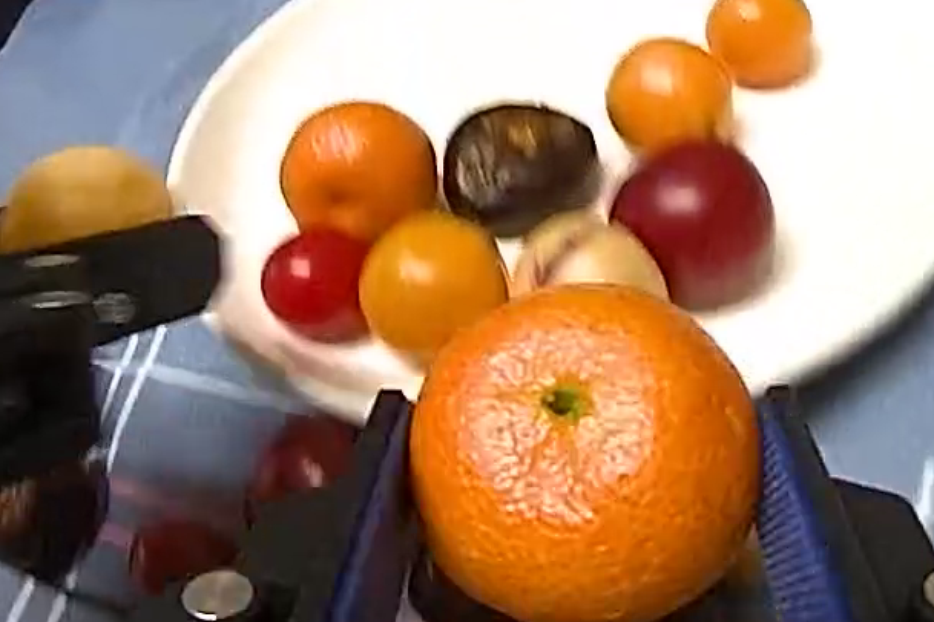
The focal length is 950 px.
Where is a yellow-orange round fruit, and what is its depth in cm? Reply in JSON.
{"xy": [88, 189], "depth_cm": 16.0}
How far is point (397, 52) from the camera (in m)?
0.350
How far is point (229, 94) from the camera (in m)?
0.314
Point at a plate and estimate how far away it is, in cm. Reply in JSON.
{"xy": [523, 2], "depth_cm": 36.2}
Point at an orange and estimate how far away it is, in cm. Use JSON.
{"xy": [583, 437], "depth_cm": 10.0}
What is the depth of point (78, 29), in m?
0.431
